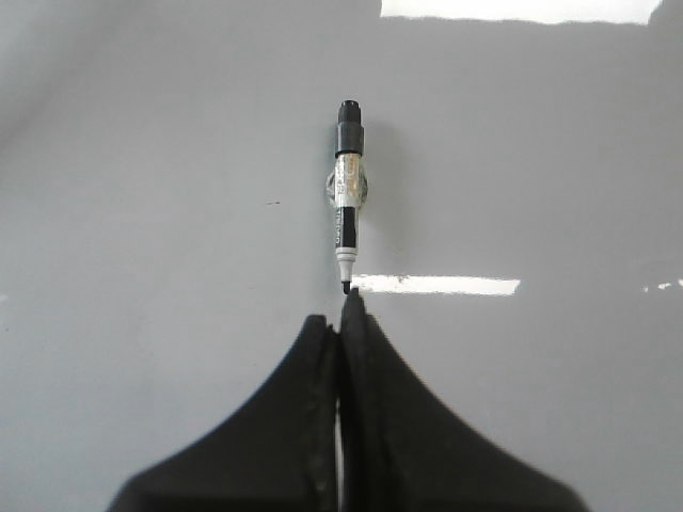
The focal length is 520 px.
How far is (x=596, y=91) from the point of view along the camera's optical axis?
413 millimetres

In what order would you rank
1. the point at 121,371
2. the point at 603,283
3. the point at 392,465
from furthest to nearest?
the point at 603,283, the point at 121,371, the point at 392,465

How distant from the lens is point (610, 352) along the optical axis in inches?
14.54

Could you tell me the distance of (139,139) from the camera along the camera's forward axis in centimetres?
38.2

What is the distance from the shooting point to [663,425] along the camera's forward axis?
0.36m

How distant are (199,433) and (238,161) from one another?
7.43 inches

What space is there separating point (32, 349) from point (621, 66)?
479mm

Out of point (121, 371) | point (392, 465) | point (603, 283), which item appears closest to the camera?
point (392, 465)

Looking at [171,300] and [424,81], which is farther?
[424,81]

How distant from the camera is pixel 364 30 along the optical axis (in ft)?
1.35

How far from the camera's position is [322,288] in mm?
368

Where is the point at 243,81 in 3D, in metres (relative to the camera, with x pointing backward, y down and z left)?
(-0.397, -0.114, 0.075)

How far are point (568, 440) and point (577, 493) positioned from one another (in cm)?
3.4

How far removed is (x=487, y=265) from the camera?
378 millimetres

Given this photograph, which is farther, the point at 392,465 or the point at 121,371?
the point at 121,371

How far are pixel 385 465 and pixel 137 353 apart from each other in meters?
0.32

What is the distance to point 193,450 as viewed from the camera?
0.07 metres

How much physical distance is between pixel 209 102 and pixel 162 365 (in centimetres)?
19.1

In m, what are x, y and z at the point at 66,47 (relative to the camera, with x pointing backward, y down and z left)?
(-0.394, -0.138, 0.206)

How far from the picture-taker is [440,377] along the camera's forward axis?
0.36m

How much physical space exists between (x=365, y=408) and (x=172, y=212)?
1.044ft

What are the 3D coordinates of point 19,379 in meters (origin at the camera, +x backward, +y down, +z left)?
(-0.345, 0.096, 0.211)
